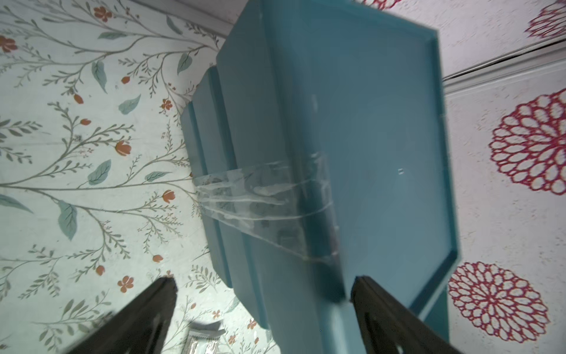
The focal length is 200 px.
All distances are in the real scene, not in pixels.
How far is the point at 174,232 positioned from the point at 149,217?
1.34 inches

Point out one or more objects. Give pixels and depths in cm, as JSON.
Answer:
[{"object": "teal drawer chest", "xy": [352, 138], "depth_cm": 11.0}]

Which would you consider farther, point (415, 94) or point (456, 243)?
point (456, 243)

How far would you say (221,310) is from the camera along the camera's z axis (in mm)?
290

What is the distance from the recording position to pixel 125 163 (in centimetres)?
23.6

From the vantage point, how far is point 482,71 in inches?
19.13

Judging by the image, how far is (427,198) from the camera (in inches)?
6.38

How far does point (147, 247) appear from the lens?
0.244 m

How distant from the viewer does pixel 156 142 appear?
0.832 feet

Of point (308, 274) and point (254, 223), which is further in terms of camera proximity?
point (254, 223)

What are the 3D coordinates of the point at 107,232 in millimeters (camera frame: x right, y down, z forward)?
(-182, 61, 224)

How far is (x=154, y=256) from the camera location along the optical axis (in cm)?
24.8

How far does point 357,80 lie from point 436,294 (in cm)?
16.7

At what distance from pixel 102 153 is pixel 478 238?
2.676 ft

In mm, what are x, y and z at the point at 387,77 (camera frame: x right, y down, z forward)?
(78, -61, 130)

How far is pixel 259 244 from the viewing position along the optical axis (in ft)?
0.439

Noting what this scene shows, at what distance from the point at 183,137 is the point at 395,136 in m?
0.232

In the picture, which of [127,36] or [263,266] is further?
[127,36]
